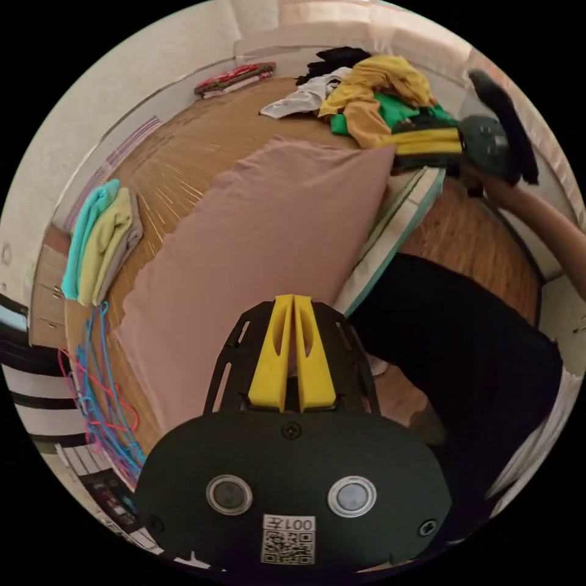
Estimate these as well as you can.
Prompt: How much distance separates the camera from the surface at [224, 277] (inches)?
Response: 7.5 inches

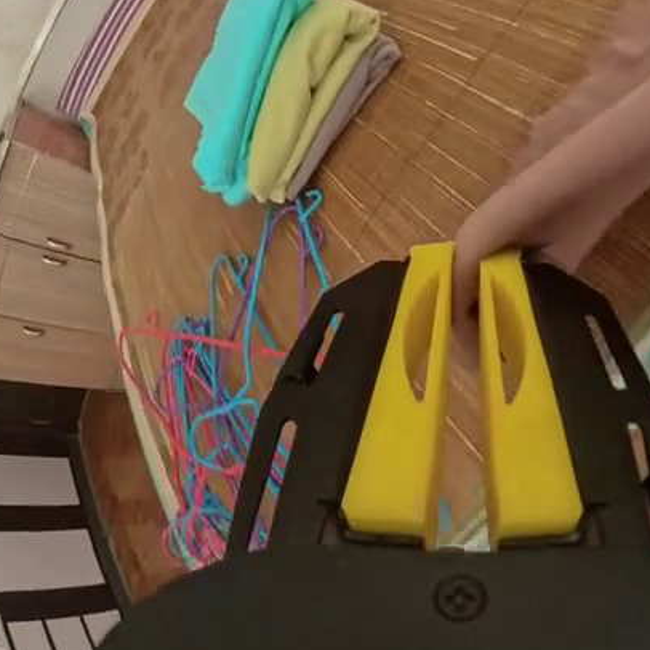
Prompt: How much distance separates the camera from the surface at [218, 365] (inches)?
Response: 22.4 inches

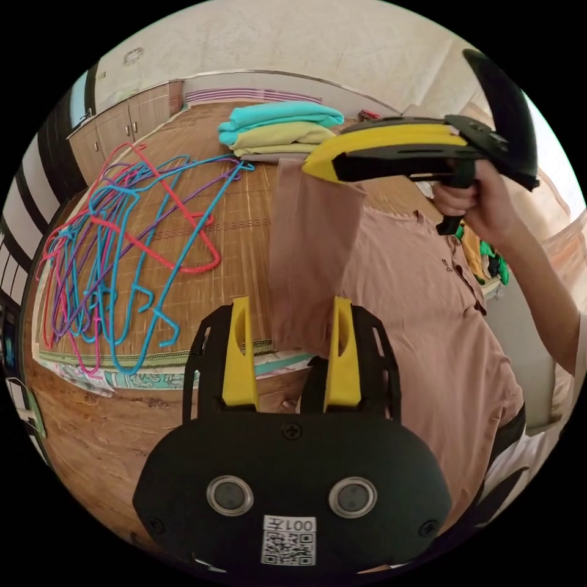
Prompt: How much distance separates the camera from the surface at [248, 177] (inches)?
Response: 10.6 inches

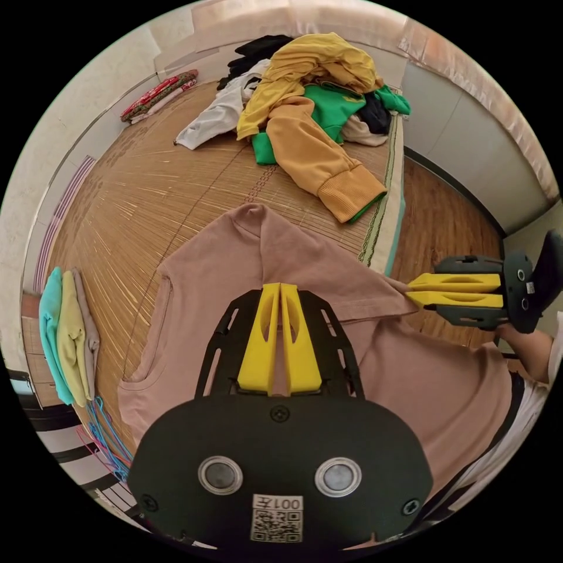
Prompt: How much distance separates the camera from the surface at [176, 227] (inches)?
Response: 8.3 inches

